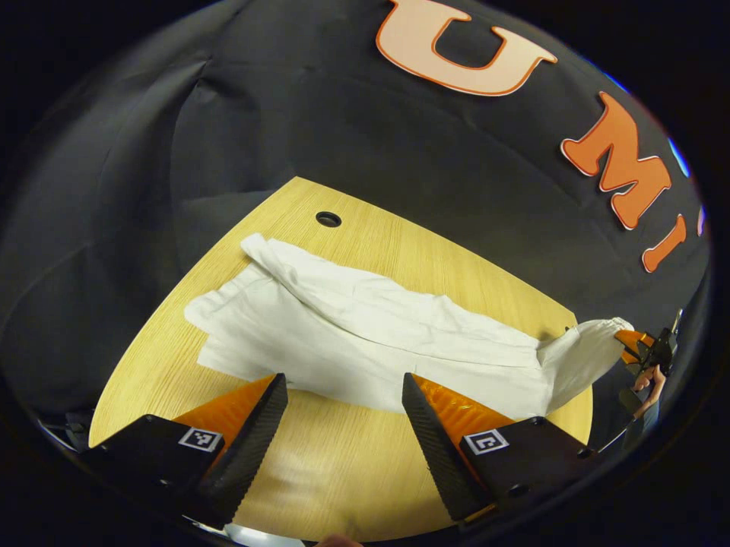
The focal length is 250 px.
(1) Can you tell how far the spot at pixel column 509, row 178 is from the camera, in cm? Format: JSON
Solution: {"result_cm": 40.5}
(2) Identify the one closer to the camera: the spot at pixel column 422, row 153 or the spot at pixel column 346, row 276. Format: JSON
Solution: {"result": "spot at pixel column 346, row 276"}
(3) For this image, determine the depth of the spot at pixel column 382, row 308. Measure in cm. Format: JSON
Solution: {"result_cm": 31.8}
(4) Please estimate how far the spot at pixel column 509, row 178 lies from the spot at pixel column 459, row 254. Measure in cm. Format: JSON
Solution: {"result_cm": 23.6}
(5) Which is at less depth: the spot at pixel column 419, row 180 or the spot at pixel column 524, row 399? Format: JSON
Solution: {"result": "spot at pixel column 524, row 399"}
(6) i need the depth for the spot at pixel column 459, row 254
Measure in cm. Format: JSON
Solution: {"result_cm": 54.4}
